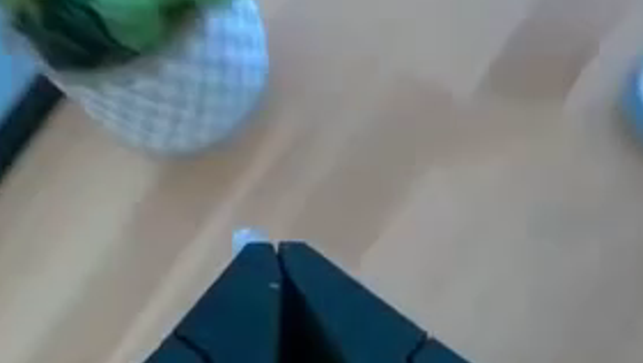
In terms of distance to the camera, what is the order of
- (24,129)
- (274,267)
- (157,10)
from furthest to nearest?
(24,129)
(157,10)
(274,267)

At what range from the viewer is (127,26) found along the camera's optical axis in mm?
355

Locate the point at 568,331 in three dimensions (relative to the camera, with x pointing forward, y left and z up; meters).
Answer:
(0.432, -0.130, -0.081)

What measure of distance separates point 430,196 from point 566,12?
14.5 cm

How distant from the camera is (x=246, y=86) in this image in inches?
18.09

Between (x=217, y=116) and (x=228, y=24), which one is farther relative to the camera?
(x=217, y=116)

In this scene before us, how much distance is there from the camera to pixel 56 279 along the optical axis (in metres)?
0.478

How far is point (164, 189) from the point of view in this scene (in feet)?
1.598

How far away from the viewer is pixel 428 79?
48.6cm

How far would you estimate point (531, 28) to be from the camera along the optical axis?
48.7 centimetres

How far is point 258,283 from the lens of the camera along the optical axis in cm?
8.9

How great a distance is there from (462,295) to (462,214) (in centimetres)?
4.7

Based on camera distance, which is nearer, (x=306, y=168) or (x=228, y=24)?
(x=228, y=24)

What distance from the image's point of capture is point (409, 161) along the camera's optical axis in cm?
47.1

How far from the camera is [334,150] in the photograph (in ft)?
1.575

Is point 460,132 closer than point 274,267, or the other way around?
point 274,267

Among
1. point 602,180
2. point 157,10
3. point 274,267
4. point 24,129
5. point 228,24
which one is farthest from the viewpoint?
point 24,129

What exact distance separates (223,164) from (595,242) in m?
0.224

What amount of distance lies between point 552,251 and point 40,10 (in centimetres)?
31.1

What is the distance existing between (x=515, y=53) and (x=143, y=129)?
9.28 inches

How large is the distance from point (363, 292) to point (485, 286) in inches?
14.51

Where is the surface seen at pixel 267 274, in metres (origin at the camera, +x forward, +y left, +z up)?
(0.092, 0.007, -0.011)

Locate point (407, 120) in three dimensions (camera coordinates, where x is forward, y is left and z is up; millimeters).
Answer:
(480, -51, 39)
